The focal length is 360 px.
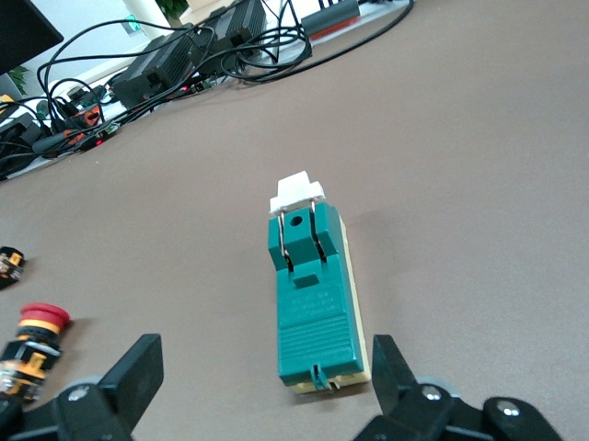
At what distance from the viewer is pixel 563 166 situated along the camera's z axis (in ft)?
0.76

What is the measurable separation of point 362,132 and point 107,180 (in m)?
0.38

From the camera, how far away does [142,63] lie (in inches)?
28.01

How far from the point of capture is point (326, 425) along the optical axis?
185 millimetres

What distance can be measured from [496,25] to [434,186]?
0.817 ft

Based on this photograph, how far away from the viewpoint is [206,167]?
425 mm

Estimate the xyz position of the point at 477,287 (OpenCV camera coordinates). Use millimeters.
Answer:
(102, 36, 202)

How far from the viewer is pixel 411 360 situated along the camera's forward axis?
19.0 cm

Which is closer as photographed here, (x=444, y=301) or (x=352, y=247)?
(x=444, y=301)

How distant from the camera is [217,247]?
318 mm

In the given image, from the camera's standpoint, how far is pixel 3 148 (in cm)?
76.1

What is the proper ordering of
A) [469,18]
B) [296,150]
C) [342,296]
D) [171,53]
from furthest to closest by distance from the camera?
[171,53] → [469,18] → [296,150] → [342,296]

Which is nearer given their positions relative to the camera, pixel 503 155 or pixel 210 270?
pixel 503 155

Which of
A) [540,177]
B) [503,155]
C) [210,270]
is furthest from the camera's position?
[210,270]

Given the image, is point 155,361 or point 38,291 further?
point 38,291

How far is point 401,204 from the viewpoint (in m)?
0.27

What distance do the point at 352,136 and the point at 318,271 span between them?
0.18 m

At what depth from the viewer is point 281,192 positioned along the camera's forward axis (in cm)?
25.1

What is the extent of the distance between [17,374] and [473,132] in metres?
0.41

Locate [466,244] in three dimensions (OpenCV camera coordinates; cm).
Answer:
(10.6, 1.3, 22.3)

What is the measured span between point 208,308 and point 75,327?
143mm

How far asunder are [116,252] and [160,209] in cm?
6.5

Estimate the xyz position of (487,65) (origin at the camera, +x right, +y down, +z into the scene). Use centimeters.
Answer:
(18.3, -15.3, 34.1)
